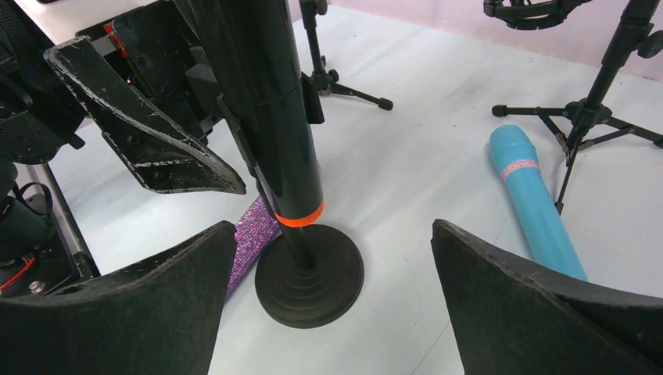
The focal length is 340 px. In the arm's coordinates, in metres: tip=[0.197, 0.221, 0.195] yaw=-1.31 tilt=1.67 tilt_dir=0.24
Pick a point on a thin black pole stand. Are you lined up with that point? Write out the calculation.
Thin black pole stand: at (588, 113)
Spot straight below the gripper: (370, 364)
Gap right in the picture ≈ 0.251 m
Gap up in the picture ≈ 0.209 m
Picture right, in the arm's axes = (cos(yaw), sin(yaw)) = (cos(-1.31), sin(-1.31)) = (0.258, -0.966)
Picture up, in the arm's axes = (-sin(yaw), cos(yaw)) = (0.966, 0.258)
Move = gap right × picture right + gap up × picture up = 0.251 × (0.258, -0.966) + 0.209 × (0.966, 0.258) = (0.267, -0.189) m
New position = tip + move = (0.197, 0.221) + (0.267, -0.189) = (0.464, 0.032) m
Length of the move = √(0.267² + (-0.189)²) = 0.327 m
Lined up (within 0.02 m)? 0.327 ≥ 0.02, so no
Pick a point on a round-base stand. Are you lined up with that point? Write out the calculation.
Round-base stand: at (307, 297)
Spot straight below the gripper: (370, 364)
Gap right in the picture ≈ -0.053 m
Gap up in the picture ≈ 0.058 m
Picture right, in the arm's axes = (cos(yaw), sin(yaw)) = (cos(-1.31), sin(-1.31)) = (0.258, -0.966)
Picture up, in the arm's axes = (-sin(yaw), cos(yaw)) = (0.966, 0.258)
Move = gap right × picture right + gap up × picture up = -0.053 × (0.258, -0.966) + 0.058 × (0.966, 0.258) = (0.042, 0.066) m
New position = tip + move = (0.197, 0.221) + (0.042, 0.066) = (0.239, 0.287) m
Length of the move = √(0.042² + 0.066²) = 0.078 m
Lined up (within 0.02 m)? 0.078 ≥ 0.02, so no
